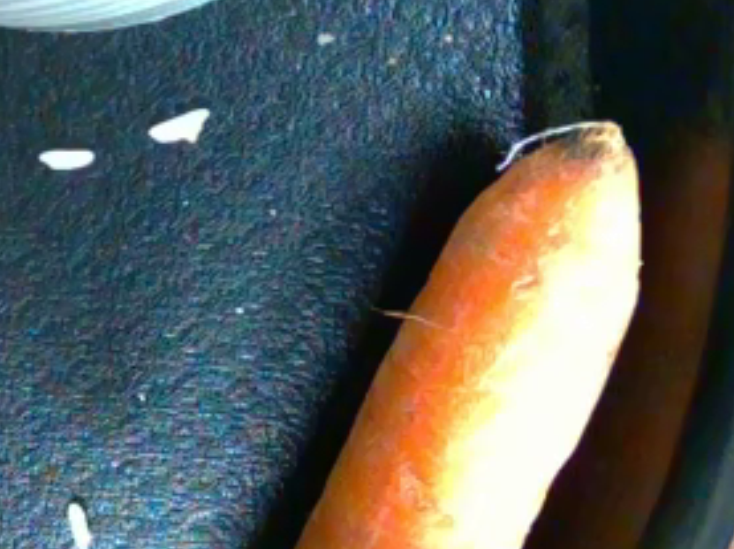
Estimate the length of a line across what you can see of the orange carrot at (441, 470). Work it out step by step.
True size ≈ 2.2 cm
Edge pixels: (352, 426), (535, 517)
Apparent size = sqrt((535 - 352)^2 + (517 - 426)^2) = 204 px
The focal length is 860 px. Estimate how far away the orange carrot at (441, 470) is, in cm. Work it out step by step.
Distance from the camera = focal length * true size / apparent size = 860 * 2.2 / 204 = 9.3 cm
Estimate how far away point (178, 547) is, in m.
0.12
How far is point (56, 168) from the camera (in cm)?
9.8
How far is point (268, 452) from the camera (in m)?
0.11
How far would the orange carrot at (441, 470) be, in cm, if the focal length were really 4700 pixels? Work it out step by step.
Distance from the camera = focal length * true size / apparent size = 4700 * 2.2 / 204 = 50.7 cm
